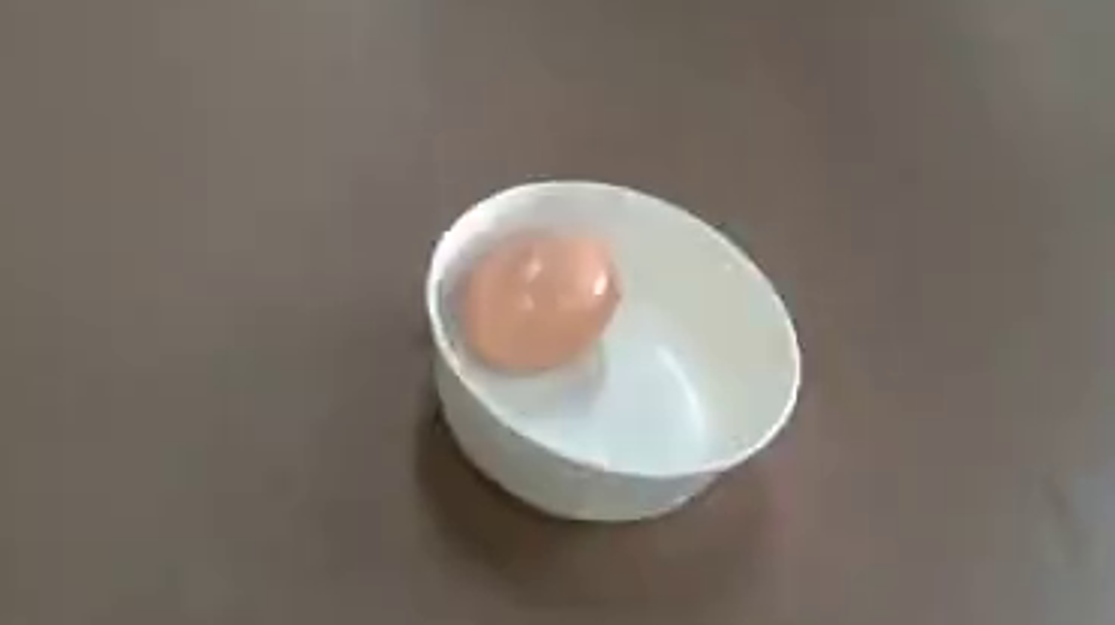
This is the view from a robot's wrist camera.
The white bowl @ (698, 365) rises 2 inches from the work surface.
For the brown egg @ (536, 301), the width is 2 inches.
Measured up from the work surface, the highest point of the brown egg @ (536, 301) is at 2 inches.
